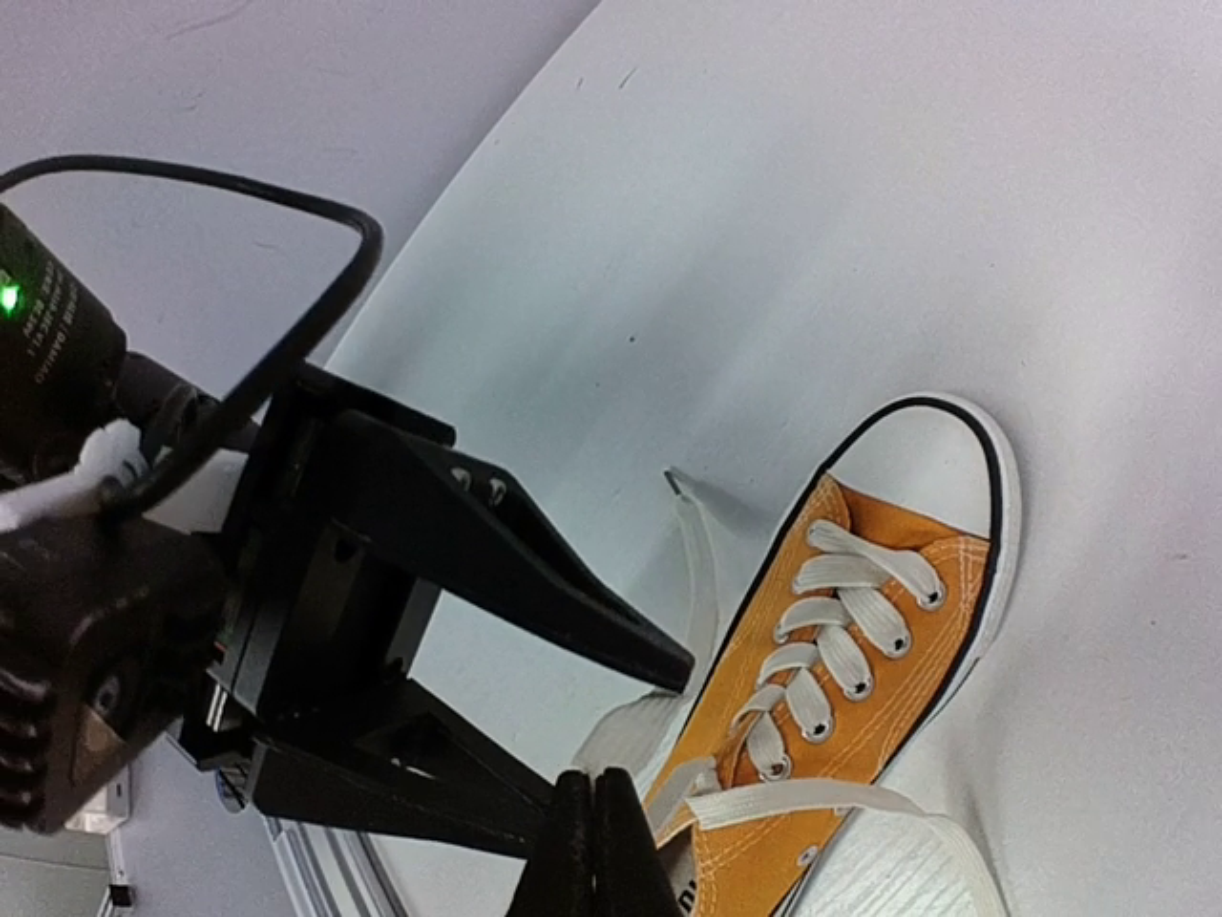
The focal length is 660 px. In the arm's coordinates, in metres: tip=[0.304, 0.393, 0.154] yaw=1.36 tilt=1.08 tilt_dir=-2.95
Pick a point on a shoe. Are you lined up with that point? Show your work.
Shoe: pixel (867, 619)
Spot straight below the gripper: (803, 774)
Offset right in the picture ≈ 0.020 m
Offset up in the picture ≈ 0.042 m
Picture right, in the arm's axes = (cos(yaw), sin(yaw)) = (cos(1.36), sin(1.36)) = (0.209, 0.978)
Picture up, in the arm's axes = (-sin(yaw), cos(yaw)) = (-0.978, 0.209)
Move = offset right × picture right + offset up × picture up = 0.020 × (0.209, 0.978) + 0.042 × (-0.978, 0.209) = (-0.037, 0.028) m
Goal = tip + move = (0.304, 0.393) + (-0.037, 0.028) = (0.267, 0.421) m
Distance to move = √((-0.037)² + 0.028²) = 0.046 m
Lined up (within 0.02 m)? 0.046 ≥ 0.02, so no
